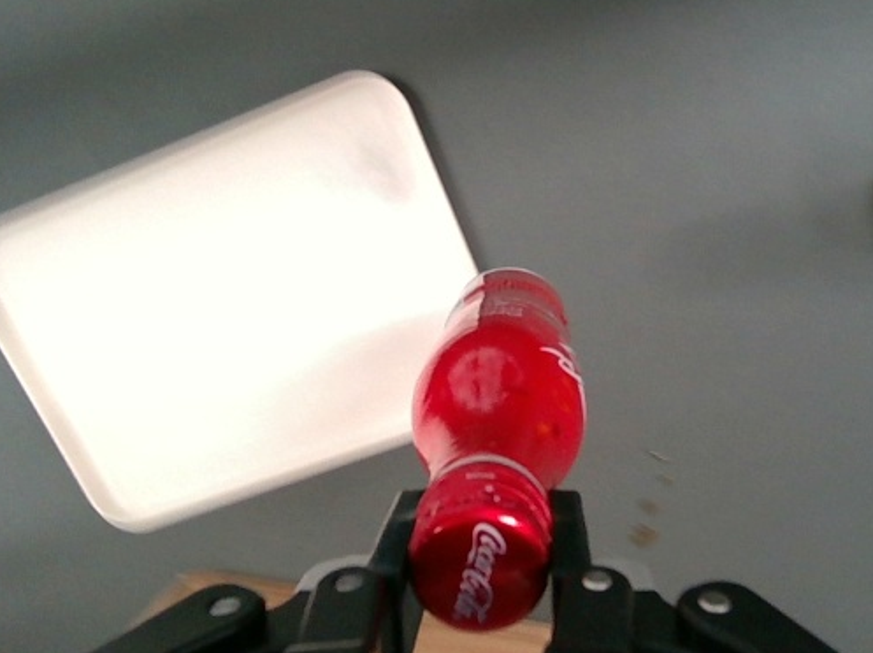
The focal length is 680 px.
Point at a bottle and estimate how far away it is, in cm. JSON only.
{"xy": [501, 394], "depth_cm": 16.9}
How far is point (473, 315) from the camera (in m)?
0.204
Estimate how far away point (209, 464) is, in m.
0.551
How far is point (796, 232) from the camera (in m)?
0.491
